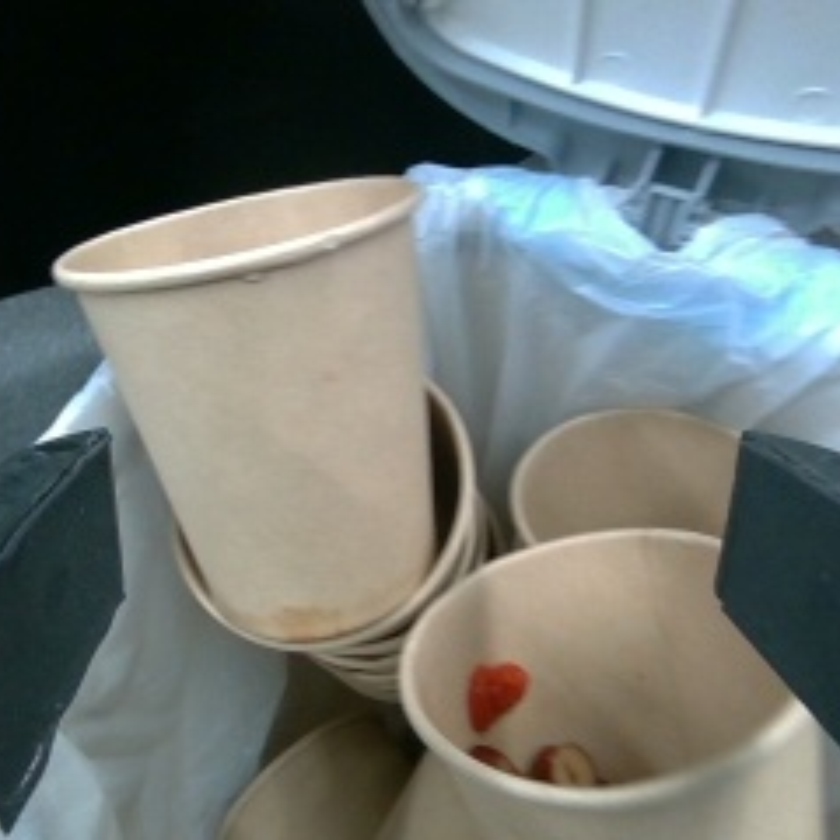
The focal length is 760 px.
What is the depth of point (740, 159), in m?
0.186
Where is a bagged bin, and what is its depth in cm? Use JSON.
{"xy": [747, 330], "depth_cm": 18.2}
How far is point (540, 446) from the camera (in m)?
0.213
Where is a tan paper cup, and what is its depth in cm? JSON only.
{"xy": [246, 295], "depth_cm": 12.0}
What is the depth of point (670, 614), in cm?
15.6
